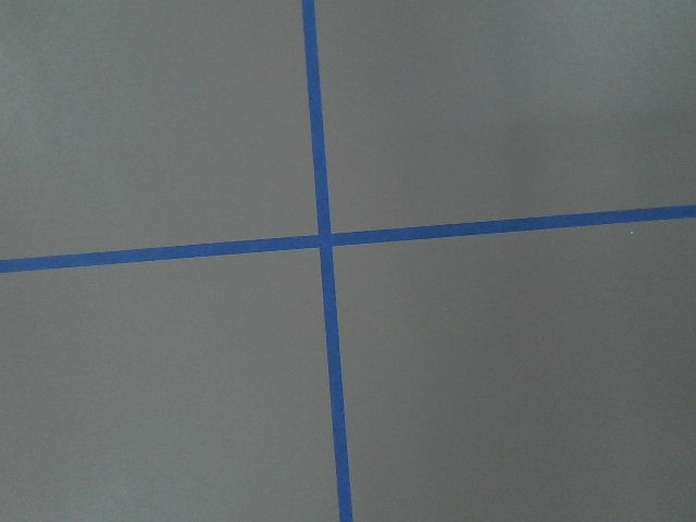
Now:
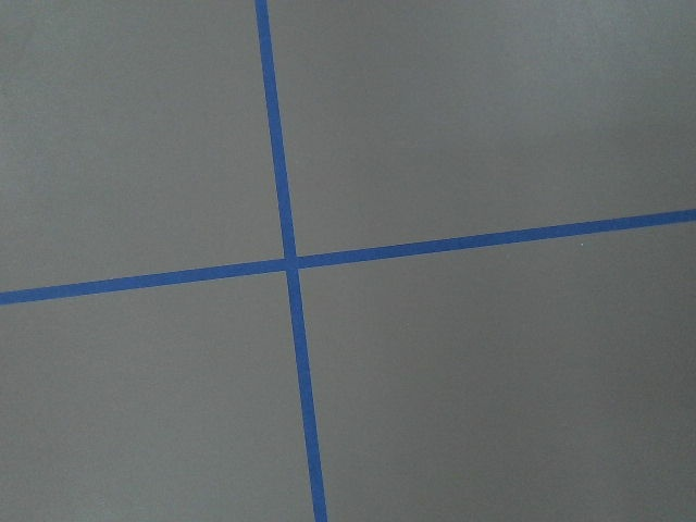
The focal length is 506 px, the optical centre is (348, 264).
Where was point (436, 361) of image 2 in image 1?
[471, 348]
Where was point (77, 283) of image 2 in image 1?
[103, 251]
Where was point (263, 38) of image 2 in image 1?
[305, 3]
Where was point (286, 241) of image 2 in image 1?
[321, 217]
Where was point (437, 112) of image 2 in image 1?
[484, 88]
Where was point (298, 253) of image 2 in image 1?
[333, 230]
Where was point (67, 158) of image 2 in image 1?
[96, 120]
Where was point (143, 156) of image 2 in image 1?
[174, 121]
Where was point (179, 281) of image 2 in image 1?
[209, 253]
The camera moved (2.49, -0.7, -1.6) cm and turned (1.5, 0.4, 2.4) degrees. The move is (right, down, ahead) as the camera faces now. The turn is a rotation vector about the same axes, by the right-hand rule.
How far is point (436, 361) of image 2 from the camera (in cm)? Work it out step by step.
In image 1: (471, 348)
Lens distortion: small
With the camera's turn undone = (471, 348) rotated by (-1.5, -0.4, -2.4) degrees = (472, 356)
Parallax in x = 472 - 436 = 36 px
Pixels from centre = 472 - 348 = 124 px
Depth = (focal length * move right - pixels from centre * move ahead) / parallax = (506 * 2.49 - 124 * (-1.6)) / 36 = (1259.94 - (-198.4)) / 36 = 1458.34 / 36 = 40.5 cm
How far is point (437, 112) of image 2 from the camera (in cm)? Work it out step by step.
In image 1: (484, 88)
Lens distortion: small
With the camera's turn undone = (484, 88) rotated by (-1.5, -0.4, -2.4) degrees = (472, 98)
Parallax in x = 472 - 437 = 35 px
Pixels from centre = 472 - 348 = 124 px
Depth = (focal length * move right - pixels from centre * move ahead) / parallax = (506 * 2.49 - 124 * (-1.6)) / 35 = (1259.94 - (-198.4)) / 35 = 1458.34 / 35 = 41.7 cm
